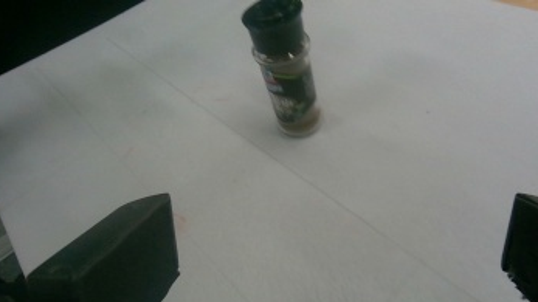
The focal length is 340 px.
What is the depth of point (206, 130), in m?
0.318
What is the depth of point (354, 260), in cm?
22.0
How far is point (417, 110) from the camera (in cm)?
28.9
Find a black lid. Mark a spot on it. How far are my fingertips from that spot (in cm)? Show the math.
Where the fingertips would meet: pixel (334, 205), depth ≈ 11.2 cm
Black lid: pixel (273, 17), depth ≈ 21.4 cm
Forward = object depth - fingertip depth = 21.4 - 11.2 = 10.2 cm
Right of the fingertips ≈ -3.1 cm
Down from the fingertips ≈ -11.3 cm
Straight-line distance = sqrt(forward^2 + right^2 + down^2) = sqrt(10.2^2 + (-3.1)^2 + (-11.3)^2) = 15.5 cm
